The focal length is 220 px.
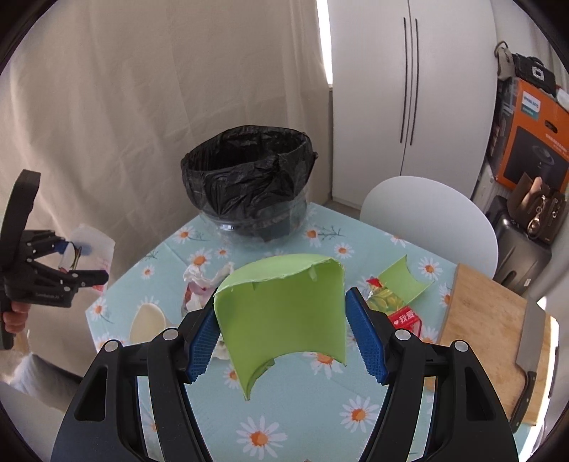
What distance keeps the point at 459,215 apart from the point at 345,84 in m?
1.10

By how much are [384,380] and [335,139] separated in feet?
4.97

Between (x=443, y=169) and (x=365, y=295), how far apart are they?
114.3cm

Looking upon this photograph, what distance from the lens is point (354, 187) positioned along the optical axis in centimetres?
151.3

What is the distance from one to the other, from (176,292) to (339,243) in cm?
33.1

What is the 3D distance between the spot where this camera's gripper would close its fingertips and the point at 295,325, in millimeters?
21

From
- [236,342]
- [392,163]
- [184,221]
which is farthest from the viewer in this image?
[392,163]

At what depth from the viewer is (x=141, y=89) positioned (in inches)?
16.49

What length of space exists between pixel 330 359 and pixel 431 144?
1244mm

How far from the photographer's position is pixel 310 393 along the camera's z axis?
0.23 metres

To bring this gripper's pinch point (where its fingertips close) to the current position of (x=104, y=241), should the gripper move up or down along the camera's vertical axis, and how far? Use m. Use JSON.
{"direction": "up", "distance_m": 0.031}

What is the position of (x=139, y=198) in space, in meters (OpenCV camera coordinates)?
(-0.446, -0.117, 0.565)

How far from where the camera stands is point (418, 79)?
2.525 feet

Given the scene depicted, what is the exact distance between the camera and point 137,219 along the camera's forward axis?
22.96 inches

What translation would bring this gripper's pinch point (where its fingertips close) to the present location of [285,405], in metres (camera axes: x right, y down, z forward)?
(0.001, 0.186, 0.095)

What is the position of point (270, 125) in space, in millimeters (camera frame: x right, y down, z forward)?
(-61, -491, 885)

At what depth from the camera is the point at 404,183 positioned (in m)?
0.48

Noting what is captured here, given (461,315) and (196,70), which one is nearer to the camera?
(461,315)

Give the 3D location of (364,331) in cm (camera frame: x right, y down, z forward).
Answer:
(3.4, 4.0, 8.2)

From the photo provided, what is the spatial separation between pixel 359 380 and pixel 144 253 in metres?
0.72

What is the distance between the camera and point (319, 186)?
58.88 inches

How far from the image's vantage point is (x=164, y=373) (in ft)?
0.17

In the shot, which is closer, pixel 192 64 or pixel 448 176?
pixel 192 64

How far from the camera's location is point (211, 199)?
32.4 centimetres

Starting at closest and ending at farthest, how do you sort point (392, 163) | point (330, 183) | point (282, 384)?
point (282, 384)
point (392, 163)
point (330, 183)

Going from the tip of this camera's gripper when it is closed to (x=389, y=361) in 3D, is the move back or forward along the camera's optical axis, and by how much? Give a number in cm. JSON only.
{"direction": "back", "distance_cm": 6.8}

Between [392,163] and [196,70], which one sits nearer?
[196,70]
